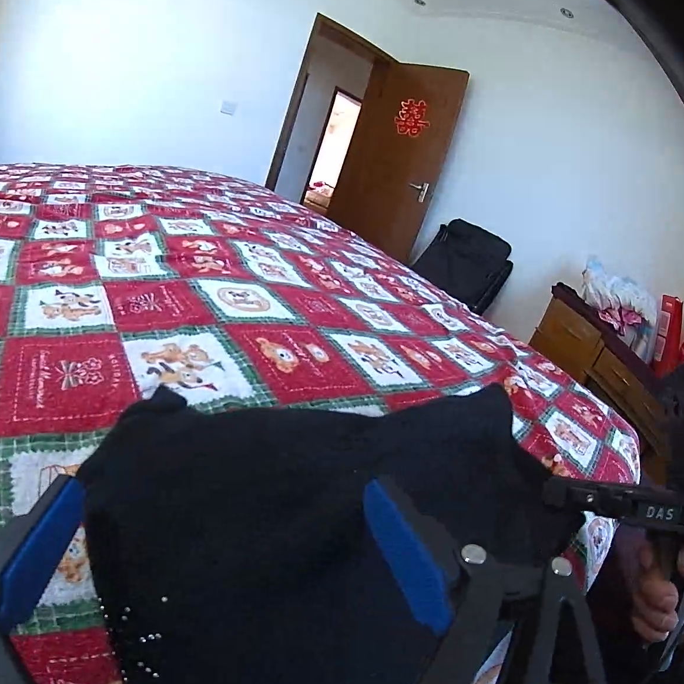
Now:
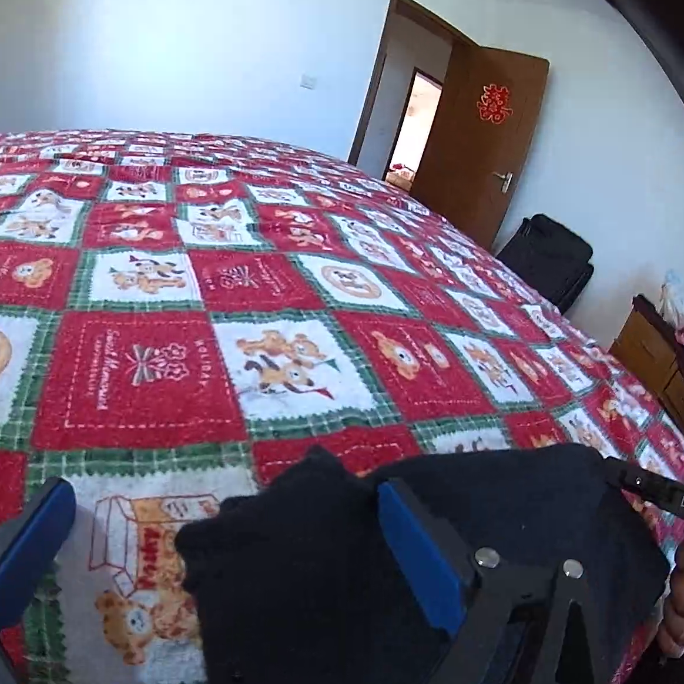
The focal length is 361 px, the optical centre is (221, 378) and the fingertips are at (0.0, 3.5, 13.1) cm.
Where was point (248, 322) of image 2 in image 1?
[151, 339]
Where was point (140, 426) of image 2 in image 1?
[69, 417]
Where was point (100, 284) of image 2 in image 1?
[32, 314]
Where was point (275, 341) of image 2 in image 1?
[172, 351]
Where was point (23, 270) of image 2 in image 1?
out of view
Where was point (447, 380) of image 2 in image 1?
[325, 371]
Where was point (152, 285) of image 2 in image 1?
[74, 314]
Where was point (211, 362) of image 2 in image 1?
[121, 370]
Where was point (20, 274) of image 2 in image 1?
out of view
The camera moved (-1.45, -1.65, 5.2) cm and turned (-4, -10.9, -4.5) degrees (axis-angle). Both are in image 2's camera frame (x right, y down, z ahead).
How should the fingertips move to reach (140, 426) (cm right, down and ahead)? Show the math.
In image 1: (69, 417)
Lens distortion: small
Without the rotation = (69, 417) rotated by (4, 10.9, 4.5) degrees = (144, 381)
Shift in y = 381 - 426 = -45 px
Pixels from centre = 381 - 378 = 3 px
Depth = (focal length * move down - pixels from centre * move ahead) / shift = (361 * (-1.65) - 3 * 5.2) / (-45) = (-595.65 - 15.6) / (-45) = -611.25 / (-45) = 13.6 cm
Right of the camera = (x - centre x) * depth / focal length = (140 - 221) * 13.6 / 361 = -3.1 cm
Down from the camera = (y - centre y) * depth / focal length = (426 - 378) * 13.6 / 361 = 1.8 cm
From the fingertips = (right, down, depth) - fingertips = (-3.1, 1.8, 13.6) - (0.0, 3.5, 13.1) = (-3.1, -1.7, 0.5) cm
Between the fingers? maybe
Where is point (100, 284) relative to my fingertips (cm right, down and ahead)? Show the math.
In image 1: (32, 314)
Lens distortion: too large to triangulate
Depth ~ 21.8 cm
Right of the camera ~ -7.8 cm
Down from the camera ~ -6.1 cm
From the fingertips = (right, down, depth) - fingertips = (-7.8, -6.1, 21.8) - (0.0, 3.5, 13.1) = (-7.8, -9.6, 8.7) cm
Between the fingers? no
